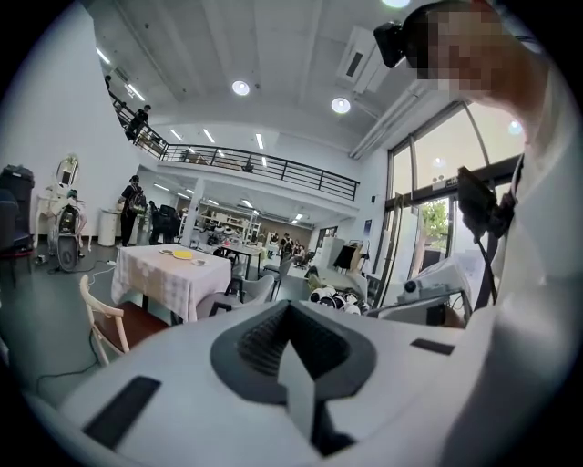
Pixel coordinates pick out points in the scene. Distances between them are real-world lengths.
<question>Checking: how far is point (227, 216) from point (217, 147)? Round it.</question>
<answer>It comes to 2.6 meters.</answer>
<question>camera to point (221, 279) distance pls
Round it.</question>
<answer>Around 1.1 meters.</answer>
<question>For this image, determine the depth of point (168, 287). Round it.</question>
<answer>Maybe 0.6 meters.</answer>
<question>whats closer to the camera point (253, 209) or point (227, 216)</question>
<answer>That's point (227, 216).</answer>
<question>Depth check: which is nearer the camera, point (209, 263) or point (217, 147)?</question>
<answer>Closer: point (209, 263)</answer>
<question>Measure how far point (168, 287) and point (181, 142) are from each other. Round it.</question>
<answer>My estimate is 7.1 meters.</answer>
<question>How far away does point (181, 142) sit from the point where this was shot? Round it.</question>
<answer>Close to 4.5 meters.</answer>
